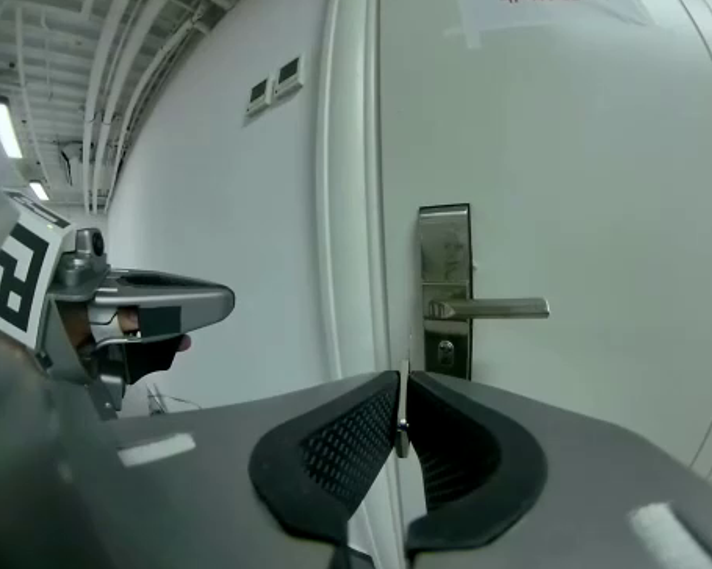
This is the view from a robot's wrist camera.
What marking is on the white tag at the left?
It has a black-and-white square pattern, like a fiducial marker.
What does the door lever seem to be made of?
Metal
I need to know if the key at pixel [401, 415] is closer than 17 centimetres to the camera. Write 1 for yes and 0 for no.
1
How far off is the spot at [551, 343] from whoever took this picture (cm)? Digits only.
22.9
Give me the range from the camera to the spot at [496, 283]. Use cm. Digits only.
25.9
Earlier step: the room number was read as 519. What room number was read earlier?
The room number read earlier was 519.
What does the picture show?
A gripper holds a small, thin metal object in front of a pale door with a lever and lock, while another gripper device is visible at the left.
